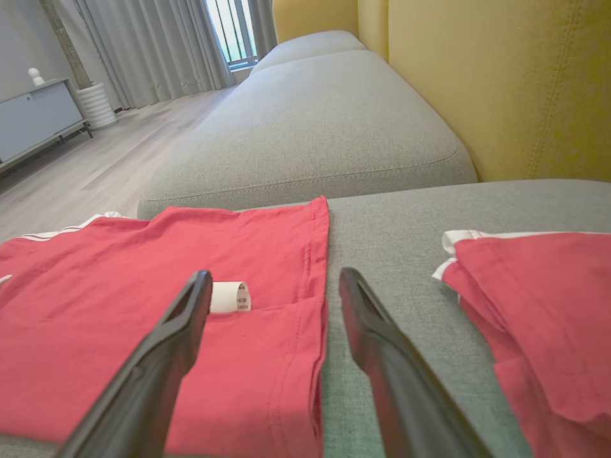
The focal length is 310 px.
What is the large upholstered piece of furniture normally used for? Sitting or lounging on
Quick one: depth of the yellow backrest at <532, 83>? 38.0 cm
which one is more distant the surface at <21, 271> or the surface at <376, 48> the surface at <376, 48>
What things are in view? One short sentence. Folded red fabric items lie on a grey and yellow sofa, with gripper fingers in front and a cabinet, a white ribbed pot and grey curtains behind.
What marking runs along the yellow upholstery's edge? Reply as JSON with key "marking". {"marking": "a stitched seam"}
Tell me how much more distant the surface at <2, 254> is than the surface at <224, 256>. 5.5 cm
